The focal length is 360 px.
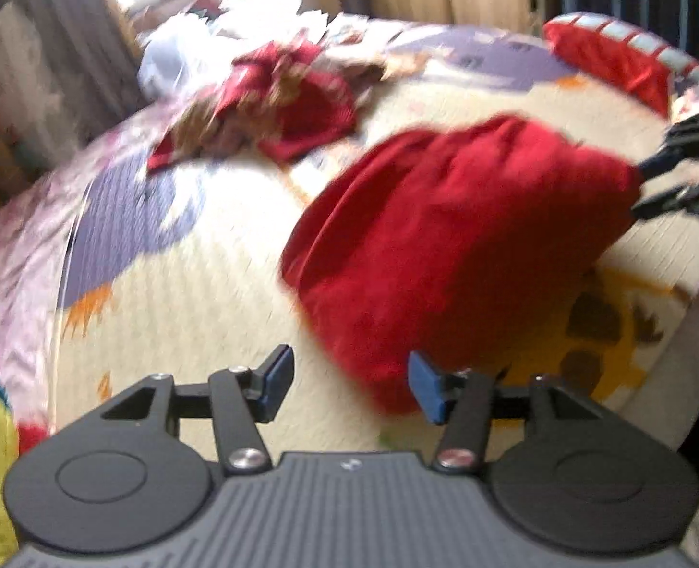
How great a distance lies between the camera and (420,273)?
202 millimetres

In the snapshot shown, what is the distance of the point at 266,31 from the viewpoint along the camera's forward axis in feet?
3.926

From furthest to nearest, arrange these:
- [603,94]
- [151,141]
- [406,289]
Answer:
[151,141], [603,94], [406,289]

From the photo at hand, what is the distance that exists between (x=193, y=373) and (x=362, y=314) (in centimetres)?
18.3

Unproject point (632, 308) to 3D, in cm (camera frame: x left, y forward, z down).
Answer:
(-23.7, 22.9, 2.3)

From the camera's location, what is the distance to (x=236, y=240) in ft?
1.319

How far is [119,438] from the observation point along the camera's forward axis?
0.193 ft

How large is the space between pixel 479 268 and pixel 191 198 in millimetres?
447

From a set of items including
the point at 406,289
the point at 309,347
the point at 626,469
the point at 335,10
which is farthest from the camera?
the point at 335,10

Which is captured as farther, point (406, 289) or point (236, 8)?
point (236, 8)

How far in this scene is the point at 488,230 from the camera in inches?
7.47

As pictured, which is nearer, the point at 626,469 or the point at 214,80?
the point at 626,469

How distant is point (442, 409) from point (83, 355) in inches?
16.75

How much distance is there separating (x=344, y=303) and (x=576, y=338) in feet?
0.587

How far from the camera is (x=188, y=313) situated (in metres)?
0.346

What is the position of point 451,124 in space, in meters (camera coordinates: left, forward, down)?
(-0.150, 0.470, -0.233)

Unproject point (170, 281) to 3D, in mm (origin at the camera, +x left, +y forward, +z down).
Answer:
(210, 382, -2)

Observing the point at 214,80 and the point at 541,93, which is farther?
the point at 214,80

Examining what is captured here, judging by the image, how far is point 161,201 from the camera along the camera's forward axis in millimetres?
507

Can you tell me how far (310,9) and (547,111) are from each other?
1938 millimetres

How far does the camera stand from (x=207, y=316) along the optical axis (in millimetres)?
339

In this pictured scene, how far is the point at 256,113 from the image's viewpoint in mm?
522

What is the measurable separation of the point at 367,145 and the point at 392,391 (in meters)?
0.376
